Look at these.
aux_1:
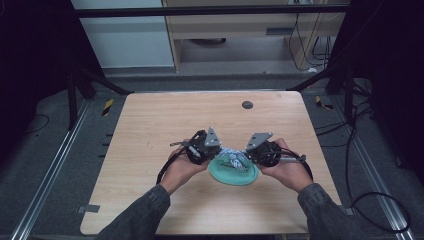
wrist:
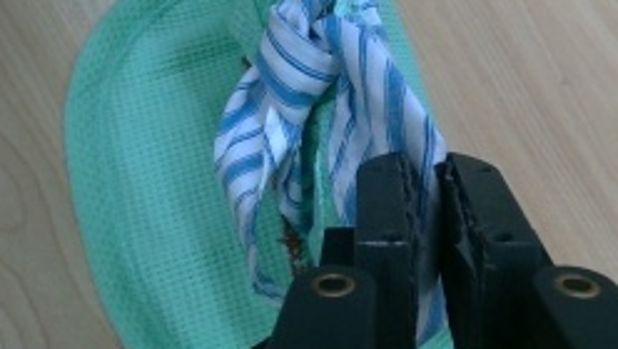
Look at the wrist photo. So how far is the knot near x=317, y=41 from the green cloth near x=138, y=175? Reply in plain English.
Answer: The vector from the knot near x=317, y=41 to the green cloth near x=138, y=175 has a length of 10.7 cm.
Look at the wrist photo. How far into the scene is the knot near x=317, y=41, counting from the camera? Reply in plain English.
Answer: Seen from the camera, the knot near x=317, y=41 lies at a depth of 10.1 cm.
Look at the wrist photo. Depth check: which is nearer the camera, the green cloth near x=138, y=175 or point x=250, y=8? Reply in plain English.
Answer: Measured from the camera, the closer of the green cloth near x=138, y=175 and point x=250, y=8 is point x=250, y=8.
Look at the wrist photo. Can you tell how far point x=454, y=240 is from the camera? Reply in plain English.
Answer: Point x=454, y=240 sits 8.0 cm from the camera.
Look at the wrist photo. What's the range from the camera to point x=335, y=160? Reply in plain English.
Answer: The picture puts point x=335, y=160 at a depth of 10.0 cm.
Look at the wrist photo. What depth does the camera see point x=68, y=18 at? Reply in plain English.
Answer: Point x=68, y=18 is at a depth of 20.5 cm.
